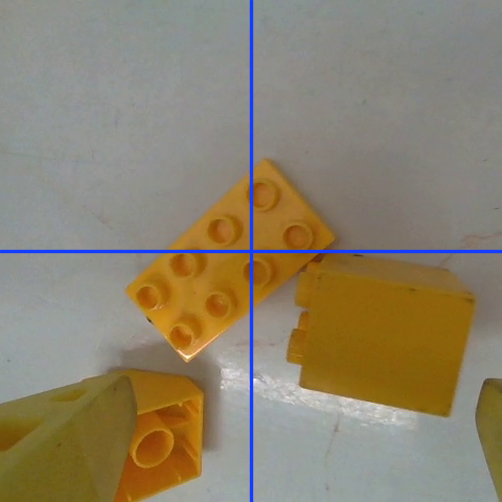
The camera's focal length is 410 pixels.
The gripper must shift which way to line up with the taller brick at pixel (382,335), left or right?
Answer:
right
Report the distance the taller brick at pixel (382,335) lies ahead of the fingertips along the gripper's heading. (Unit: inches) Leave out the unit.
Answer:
0.5
